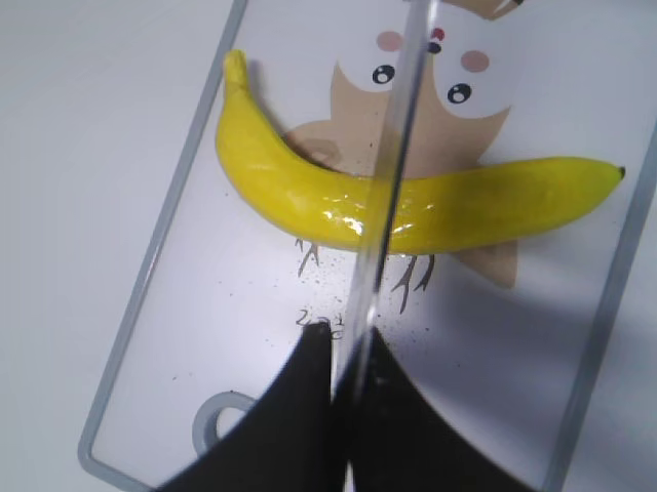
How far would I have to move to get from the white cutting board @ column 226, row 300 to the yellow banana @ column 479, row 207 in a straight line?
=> 0.134 metres
